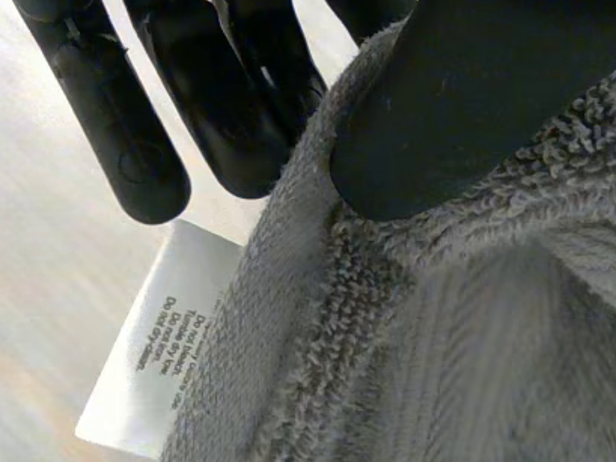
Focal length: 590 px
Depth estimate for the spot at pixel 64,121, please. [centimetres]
55.2 cm

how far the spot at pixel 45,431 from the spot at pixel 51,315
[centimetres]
9.2 cm

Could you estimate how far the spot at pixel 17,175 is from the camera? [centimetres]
53.2 cm

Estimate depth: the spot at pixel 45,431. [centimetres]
47.7 cm

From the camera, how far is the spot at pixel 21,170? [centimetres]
53.4 cm

